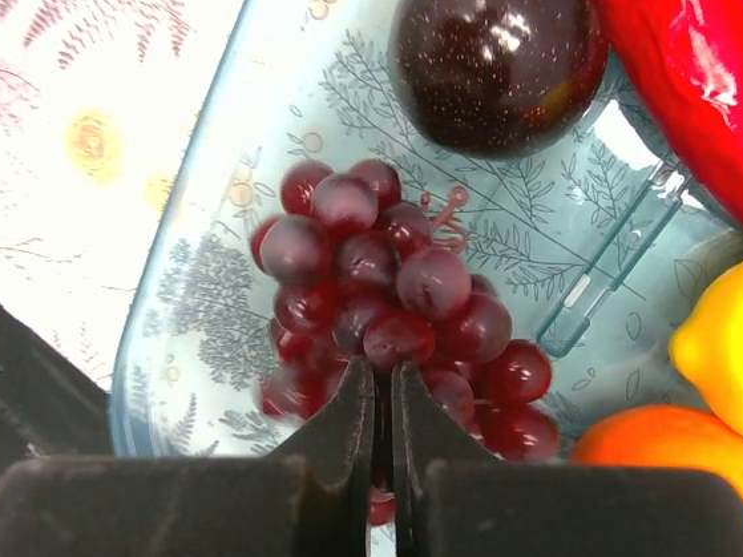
### If the arm swaps the places of the dark purple fruit at (499, 57) and the red chili at (675, 29), which way does the dark purple fruit at (499, 57) travel in the image, right or left?
Right

### Does nudging the red chili at (675, 29) on its left side, as the camera sees it, move it farther or closer, relative to the dark purple fruit at (499, 57)?
Farther

### To centre the orange at (654, 435), which direction would be productive to pan, right or left?
Right

### Reading the image line by line, starting at the top like a page of text, which of the orange at (654, 435) or the dark purple fruit at (499, 57) comes later?
The orange

